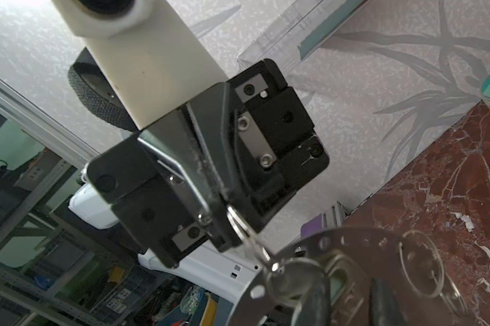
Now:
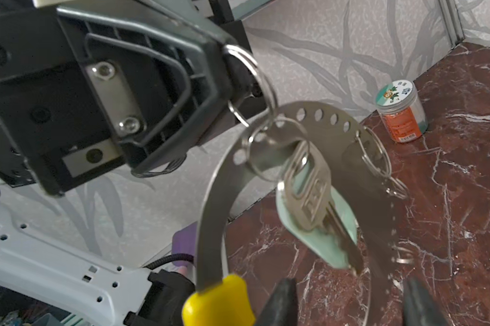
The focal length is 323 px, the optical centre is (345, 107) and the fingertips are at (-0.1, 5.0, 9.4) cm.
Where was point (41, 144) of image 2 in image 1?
[155, 234]
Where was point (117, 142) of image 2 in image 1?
[201, 227]
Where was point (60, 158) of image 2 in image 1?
[171, 238]
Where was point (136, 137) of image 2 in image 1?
[210, 228]
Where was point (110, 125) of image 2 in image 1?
[192, 216]
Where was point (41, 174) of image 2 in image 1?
[159, 250]
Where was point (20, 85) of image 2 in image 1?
[130, 196]
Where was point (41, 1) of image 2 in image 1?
[137, 120]
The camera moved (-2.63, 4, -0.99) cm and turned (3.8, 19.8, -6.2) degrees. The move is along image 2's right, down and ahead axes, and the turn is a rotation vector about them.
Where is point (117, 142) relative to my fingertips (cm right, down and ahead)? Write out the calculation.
In image 1: (201, 227)
Lens distortion: small
Corrected for the turn = (201, 227) rotated by (-3.8, -19.8, 6.2) degrees = (7, 261)
Shift in y = 261 - 142 = 119 px
Pixels from centre = 261 - 107 = 154 px
Depth = (focal length * move down - pixels from centre * move ahead) / shift = (323 * 4 - 154 * (-0.99)) / 119 = (1292 - (-152.46)) / 119 = 1444.46 / 119 = 12.1 cm
Right of the camera = (x - centre x) * depth / focal length = (117 - 345) * 12.1 / 323 = -8.5 cm
Down from the camera = (y - centre y) * depth / focal length = (142 - 107) * 12.1 / 323 = 1.3 cm
From the fingertips = (right, down, depth) - fingertips = (-8.5, 1.3, 12.1) - (-0.1, 5.0, 9.4) = (-8.4, -3.7, 2.7) cm
Would closing now pinch that exact spot? no
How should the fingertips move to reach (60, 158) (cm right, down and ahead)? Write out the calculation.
In image 1: (171, 238)
Lens distortion: small
Corrected for the turn = (171, 238) rotated by (-3.8, -19.8, 6.2) degrees = (-49, 279)
Shift in y = 279 - 158 = 121 px
Pixels from centre = 279 - 107 = 172 px
Depth = (focal length * move down - pixels from centre * move ahead) / shift = (323 * 4 - 172 * (-0.99)) / 121 = (1292 - (-170.28)) / 121 = 1462.28 / 121 = 12.1 cm
Right of the camera = (x - centre x) * depth / focal length = (60 - 345) * 12.1 / 323 = -10.7 cm
Down from the camera = (y - centre y) * depth / focal length = (158 - 107) * 12.1 / 323 = 1.9 cm
From the fingertips = (right, down, depth) - fingertips = (-10.7, 1.9, 12.1) - (-0.1, 5.0, 9.4) = (-10.6, -3.1, 2.7) cm
Would closing now pinch that exact spot? no
